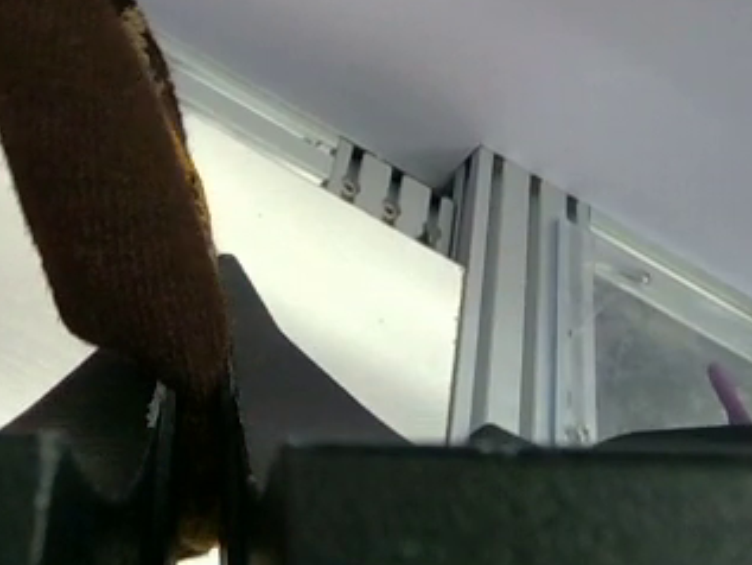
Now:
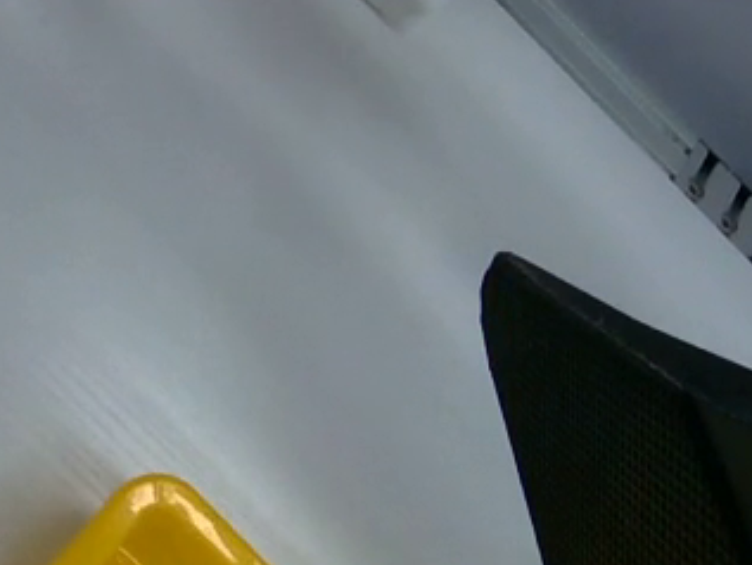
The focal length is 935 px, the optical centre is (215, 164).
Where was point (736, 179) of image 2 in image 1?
[386, 164]
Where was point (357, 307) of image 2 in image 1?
hidden
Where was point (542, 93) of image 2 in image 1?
hidden
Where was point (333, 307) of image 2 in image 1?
out of view
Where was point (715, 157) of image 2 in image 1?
[360, 149]
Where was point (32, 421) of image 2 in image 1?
out of view
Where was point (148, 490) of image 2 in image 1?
out of view
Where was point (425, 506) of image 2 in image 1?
out of view
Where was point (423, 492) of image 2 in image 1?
out of view
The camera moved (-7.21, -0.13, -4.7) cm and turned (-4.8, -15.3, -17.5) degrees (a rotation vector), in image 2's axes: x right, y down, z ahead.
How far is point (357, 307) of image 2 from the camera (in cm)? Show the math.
Match in image 1: hidden, so can't triangulate
Estimated depth ≈ 43.4 cm
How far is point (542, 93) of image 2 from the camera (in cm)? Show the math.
Match in image 1: hidden, so can't triangulate
Estimated depth ≈ 53.8 cm
